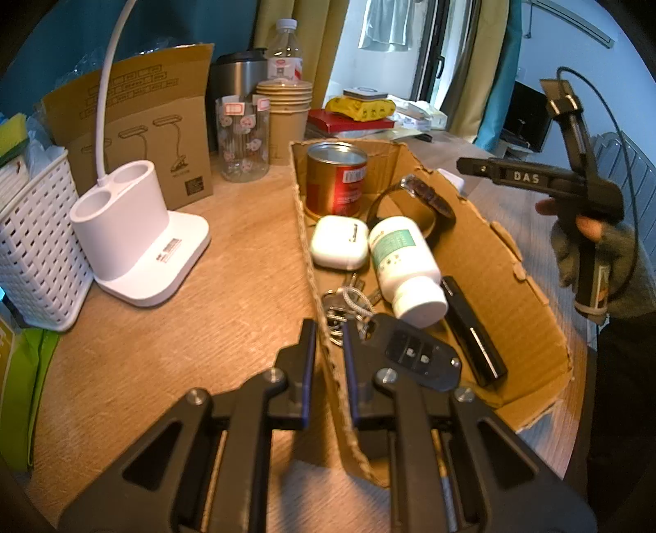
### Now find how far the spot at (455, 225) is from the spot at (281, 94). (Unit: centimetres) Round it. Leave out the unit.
24

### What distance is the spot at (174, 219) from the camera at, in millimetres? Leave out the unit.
206

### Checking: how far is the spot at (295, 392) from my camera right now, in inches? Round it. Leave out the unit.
3

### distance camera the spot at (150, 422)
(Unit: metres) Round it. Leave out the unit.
0.10

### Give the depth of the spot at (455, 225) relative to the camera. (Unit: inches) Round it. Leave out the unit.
7

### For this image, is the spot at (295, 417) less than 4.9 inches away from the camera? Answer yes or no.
yes

